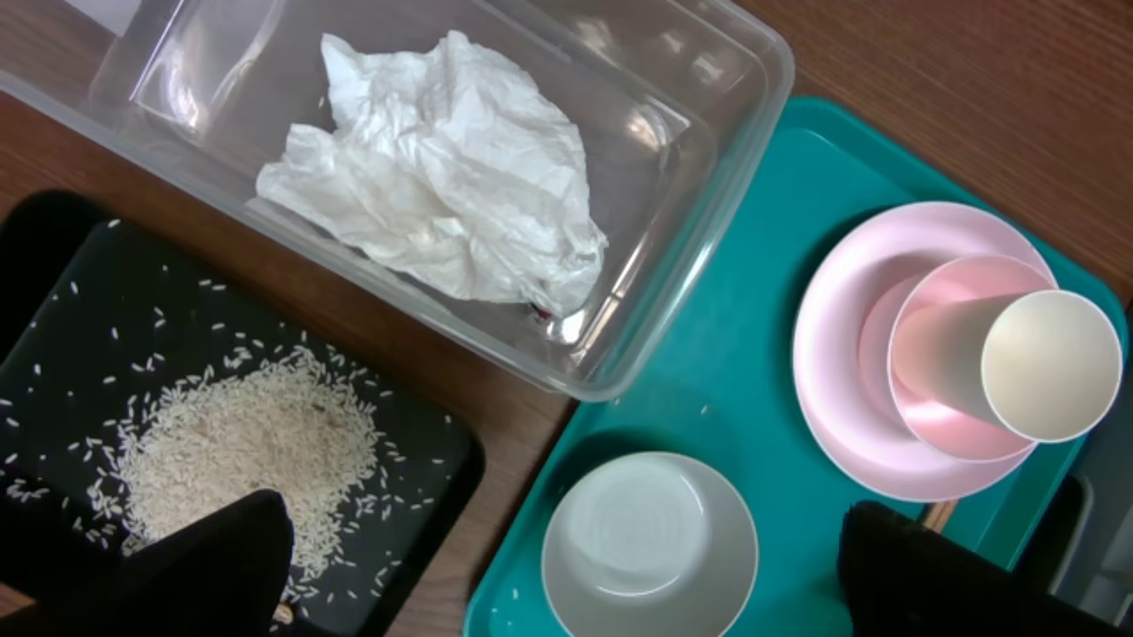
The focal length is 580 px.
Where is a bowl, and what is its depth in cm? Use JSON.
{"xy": [650, 545], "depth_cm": 36.0}
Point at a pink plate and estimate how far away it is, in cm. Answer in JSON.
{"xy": [917, 236], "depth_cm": 36.8}
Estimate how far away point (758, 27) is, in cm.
25.2
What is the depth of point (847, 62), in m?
0.37
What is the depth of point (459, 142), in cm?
29.0
